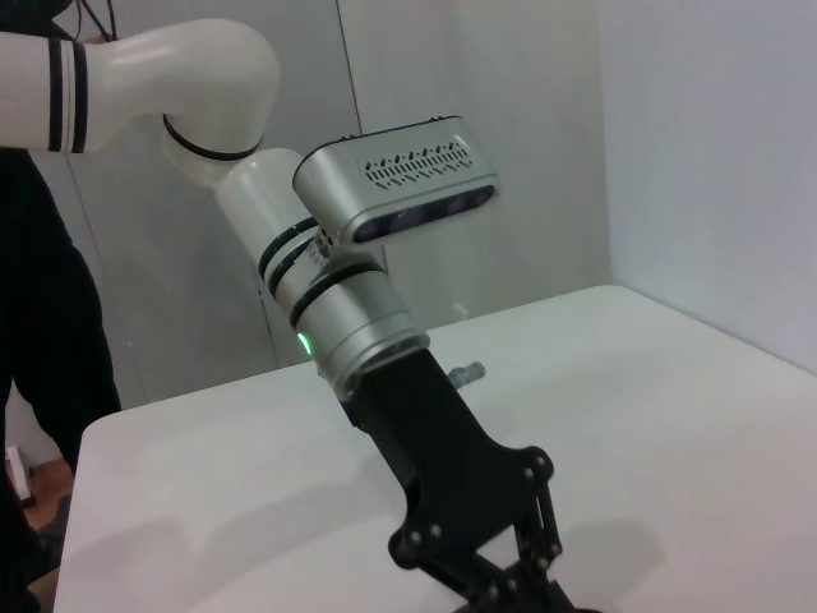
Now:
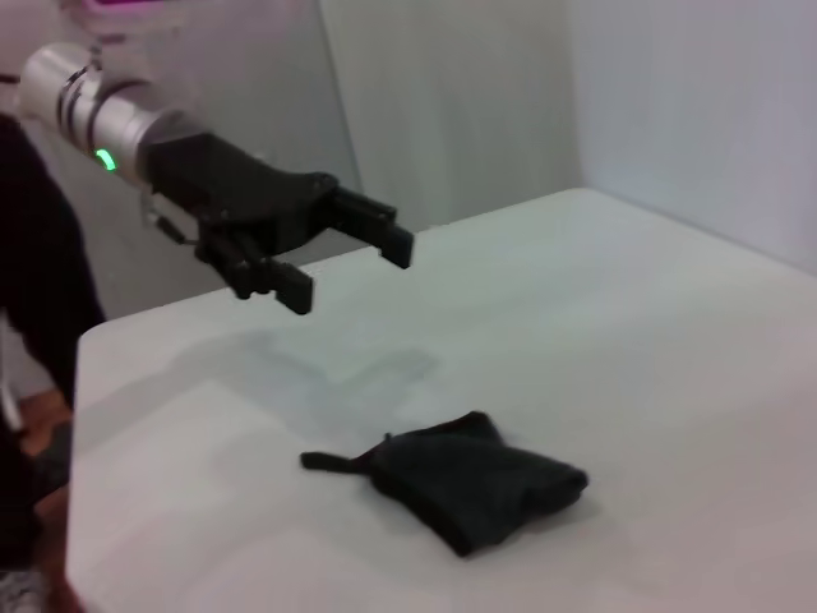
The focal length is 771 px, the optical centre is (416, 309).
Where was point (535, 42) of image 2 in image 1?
[563, 134]
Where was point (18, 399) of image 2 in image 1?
[27, 467]
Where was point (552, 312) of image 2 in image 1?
[581, 426]
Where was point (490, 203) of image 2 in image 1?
[513, 288]
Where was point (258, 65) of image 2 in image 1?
[286, 143]
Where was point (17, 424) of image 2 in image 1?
[25, 492]
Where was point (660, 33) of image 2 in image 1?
[696, 137]
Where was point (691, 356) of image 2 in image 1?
[735, 489]
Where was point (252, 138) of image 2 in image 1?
hidden
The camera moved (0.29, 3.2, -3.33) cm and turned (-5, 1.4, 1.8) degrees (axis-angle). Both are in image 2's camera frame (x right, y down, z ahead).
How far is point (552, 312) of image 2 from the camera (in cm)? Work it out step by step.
Match in image 1: (581, 426)
Lens distortion: small
Without the rotation = (581, 426) rotated by (5, -1.4, -1.8) degrees = (562, 353)
Shift in y = 353 − 312 = 41 px
Pixels from centre = 353 − 309 = 44 px
Depth = (focal length × move down − pixels from centre × move ahead) / shift = (771 × 3.2 − 44 × (-3.33)) / 41 = (2467.2 − (-146.52)) / 41 = 2613.72 / 41 = 63.7 cm
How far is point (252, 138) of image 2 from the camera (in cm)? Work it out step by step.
Match in image 1: hidden, so can't triangulate
Depth by eye ≈ 211.9 cm
